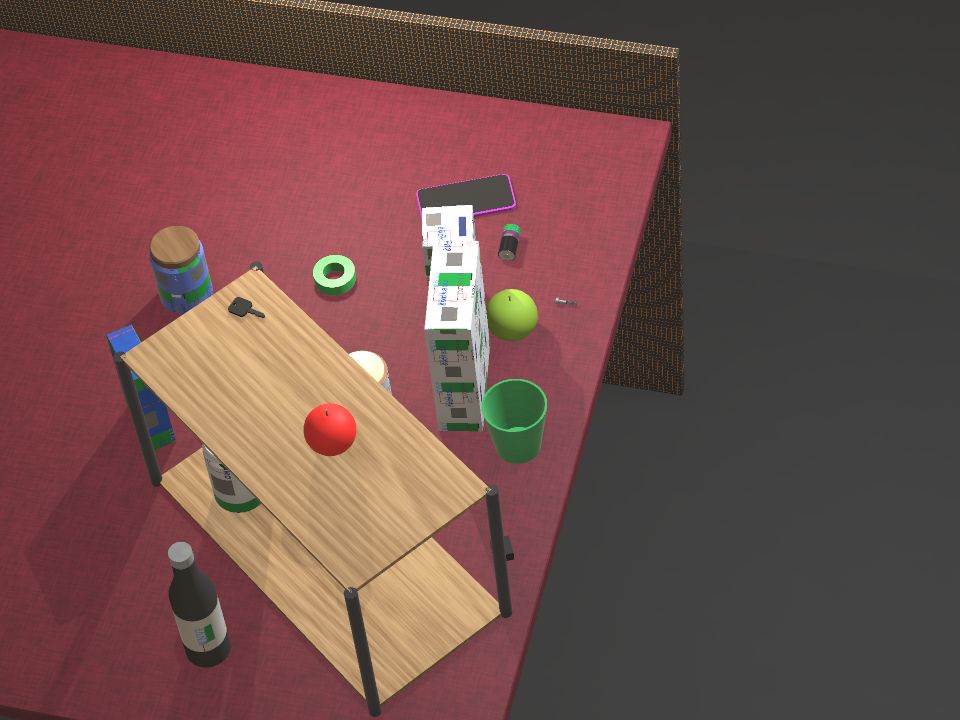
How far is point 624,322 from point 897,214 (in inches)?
25.24

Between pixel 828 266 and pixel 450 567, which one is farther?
pixel 828 266

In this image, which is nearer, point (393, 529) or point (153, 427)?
point (393, 529)

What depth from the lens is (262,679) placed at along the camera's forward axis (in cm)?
340.6

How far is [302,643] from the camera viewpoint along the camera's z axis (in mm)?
3435

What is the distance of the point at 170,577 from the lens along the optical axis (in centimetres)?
351.3

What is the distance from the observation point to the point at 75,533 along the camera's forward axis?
356.7 centimetres

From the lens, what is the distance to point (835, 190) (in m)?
4.75

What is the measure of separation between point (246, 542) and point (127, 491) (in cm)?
19.7

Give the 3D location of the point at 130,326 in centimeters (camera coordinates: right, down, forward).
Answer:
(-47.7, -4.6, 356.8)

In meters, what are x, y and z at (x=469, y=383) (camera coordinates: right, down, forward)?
(-0.014, 0.032, 3.535)

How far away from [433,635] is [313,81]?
103.1 centimetres

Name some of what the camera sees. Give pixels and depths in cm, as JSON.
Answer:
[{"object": "key", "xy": [243, 308], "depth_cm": 341.3}]

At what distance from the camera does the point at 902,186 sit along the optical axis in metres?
4.74

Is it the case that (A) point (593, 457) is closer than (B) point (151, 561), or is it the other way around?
(B) point (151, 561)

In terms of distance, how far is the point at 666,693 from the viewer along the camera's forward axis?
4.14 m

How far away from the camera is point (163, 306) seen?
12.464 feet

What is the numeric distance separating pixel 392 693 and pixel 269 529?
1.028 feet
